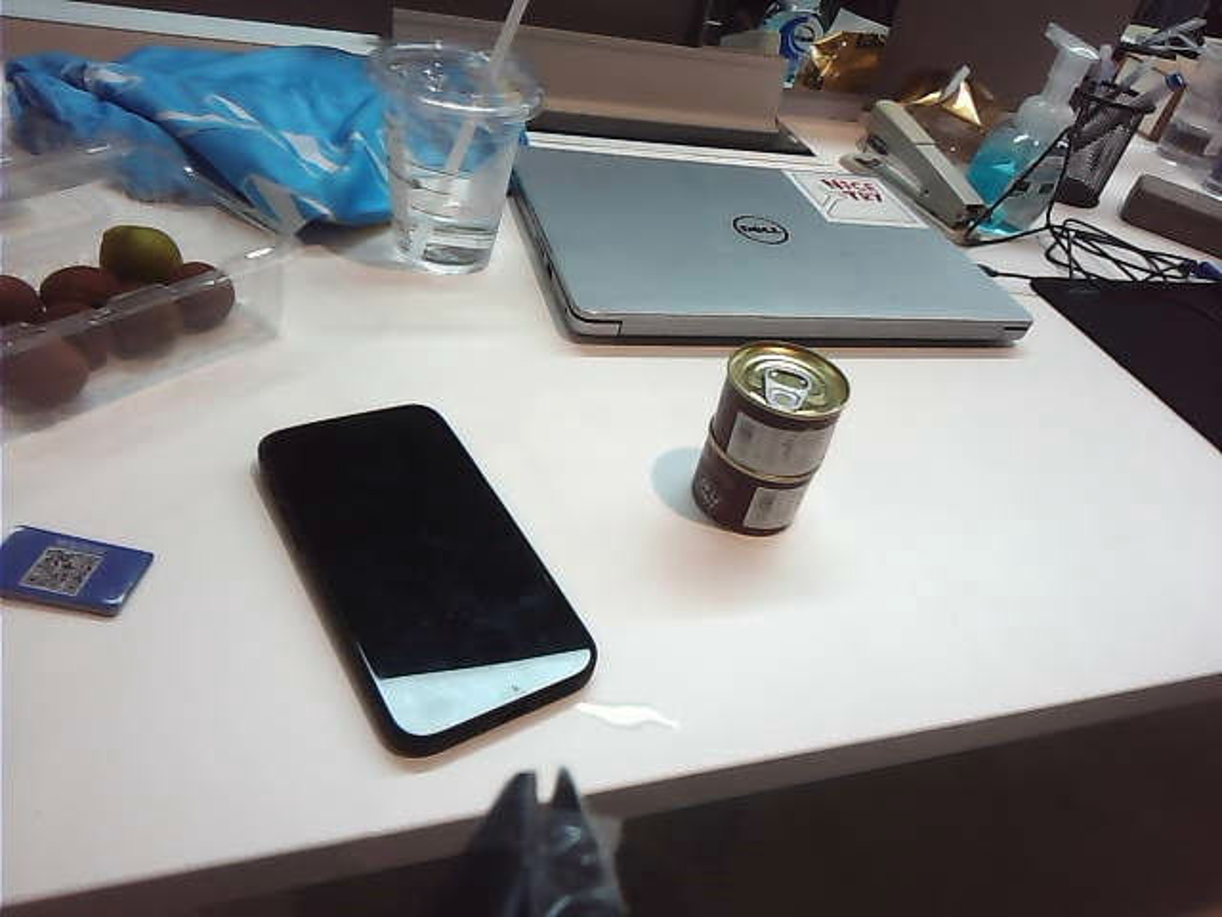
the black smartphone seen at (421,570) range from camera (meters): 0.34
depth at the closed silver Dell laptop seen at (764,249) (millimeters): 588
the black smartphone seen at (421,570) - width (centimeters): 8
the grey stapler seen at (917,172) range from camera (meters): 0.75
